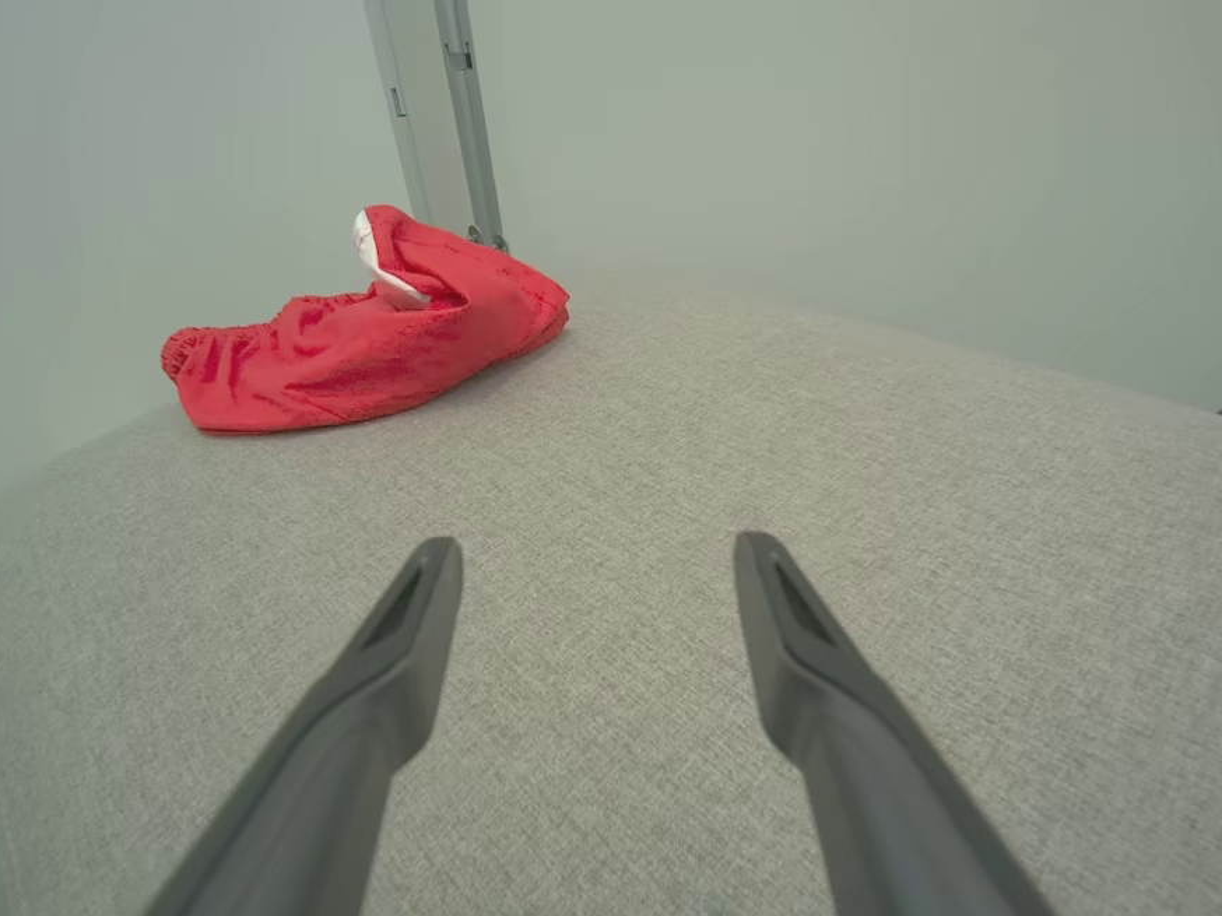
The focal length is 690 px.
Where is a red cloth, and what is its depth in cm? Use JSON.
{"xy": [353, 358], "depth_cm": 35.0}
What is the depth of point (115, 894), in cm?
19.9
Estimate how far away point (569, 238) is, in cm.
100.8
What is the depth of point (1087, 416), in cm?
30.5
